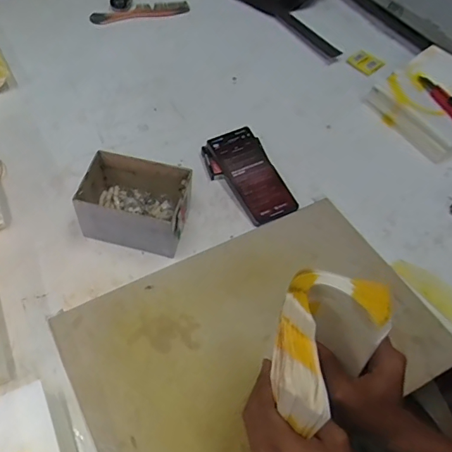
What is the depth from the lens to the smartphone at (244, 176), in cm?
66.2
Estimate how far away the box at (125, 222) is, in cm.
60.4
